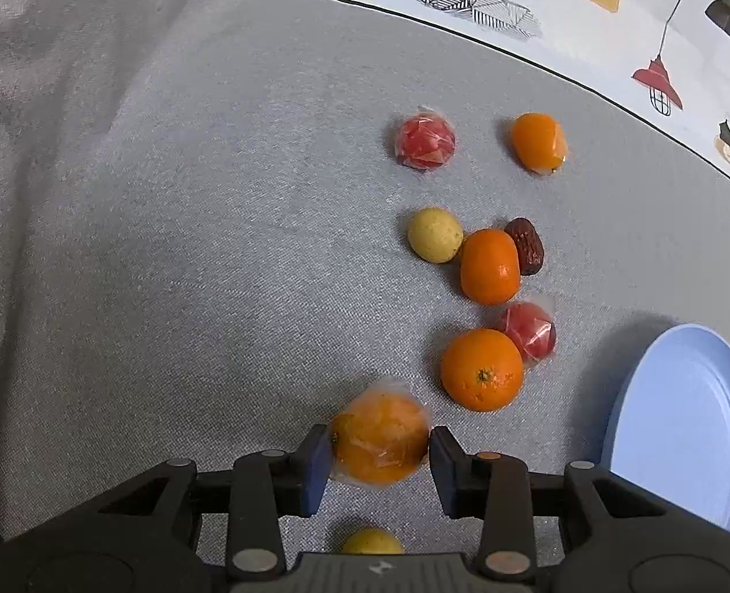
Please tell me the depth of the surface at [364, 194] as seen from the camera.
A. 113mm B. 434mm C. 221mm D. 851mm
C. 221mm

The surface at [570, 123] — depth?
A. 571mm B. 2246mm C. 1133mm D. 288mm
D. 288mm

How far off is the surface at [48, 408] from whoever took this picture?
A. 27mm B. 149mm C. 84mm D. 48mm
B. 149mm

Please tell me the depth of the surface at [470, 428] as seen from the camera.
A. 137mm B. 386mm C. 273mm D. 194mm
D. 194mm

